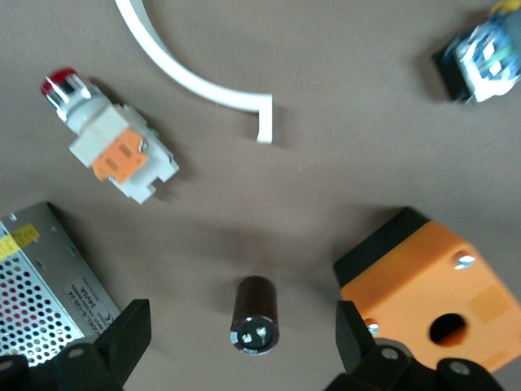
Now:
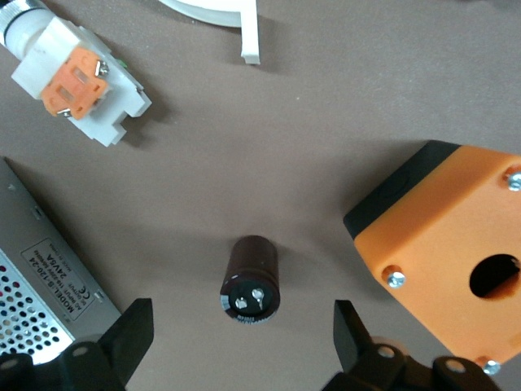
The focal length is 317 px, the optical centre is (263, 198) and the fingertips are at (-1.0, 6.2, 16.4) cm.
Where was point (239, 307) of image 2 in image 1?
[245, 341]
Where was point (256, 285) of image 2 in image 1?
[260, 324]
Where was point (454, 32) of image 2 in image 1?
[428, 125]
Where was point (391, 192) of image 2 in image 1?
[373, 250]
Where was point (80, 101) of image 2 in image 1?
[123, 170]
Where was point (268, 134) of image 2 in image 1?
[274, 195]
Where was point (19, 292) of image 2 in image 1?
[59, 322]
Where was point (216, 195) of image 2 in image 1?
[227, 242]
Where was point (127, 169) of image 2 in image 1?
[153, 217]
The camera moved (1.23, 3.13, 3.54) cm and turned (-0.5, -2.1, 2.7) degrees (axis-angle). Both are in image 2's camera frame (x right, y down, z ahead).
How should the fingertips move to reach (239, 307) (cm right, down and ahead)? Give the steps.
In image 1: (245, 341)
Lens distortion: small
With the camera's turn undone = (245, 341) rotated by (0.5, 2.1, -2.7) degrees = (263, 338)
Shift in y = 338 - 307 = 31 px
Pixels from centre = 338 - 198 = 140 px
Depth = (focal length * move down - pixels from centre * move ahead) / shift = (317 * 3.13 - 140 * 3.54) / 31 = (992.21 - 495.6) / 31 = 496.61 / 31 = 16.0 cm
Right of the camera = (x - centre x) * depth / focal length = (239 - 263) * 16.0 / 317 = -1.2 cm
Down from the camera = (y - centre y) * depth / focal length = (307 - 198) * 16.0 / 317 = 5.5 cm
From the fingertips = (right, down, depth) - fingertips = (-1.2, 5.5, 16.0) - (-1.0, 6.2, 16.4) = (-0.2, -0.7, -0.4) cm
Between the fingers? yes
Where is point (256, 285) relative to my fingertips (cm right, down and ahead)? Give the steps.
In image 1: (260, 324)
Lens distortion: small
With the camera's turn undone = (260, 324) rotated by (0.5, 2.1, -2.7) degrees = (277, 321)
Shift in y = 321 - 285 = 36 px
Pixels from centre = 321 - 198 = 123 px
Depth = (focal length * move down - pixels from centre * move ahead) / shift = (317 * 3.13 - 123 * 3.54) / 36 = (992.21 - 435.42) / 36 = 556.79 / 36 = 15.5 cm
Right of the camera = (x - centre x) * depth / focal length = (256 - 263) * 15.5 / 317 = -0.3 cm
Down from the camera = (y - centre y) * depth / focal length = (285 - 198) * 15.5 / 317 = 4.3 cm
From the fingertips = (right, down, depth) - fingertips = (-0.3, 4.3, 15.5) - (-1.0, 6.2, 16.4) = (0.7, -1.9, -0.9) cm
Between the fingers? no
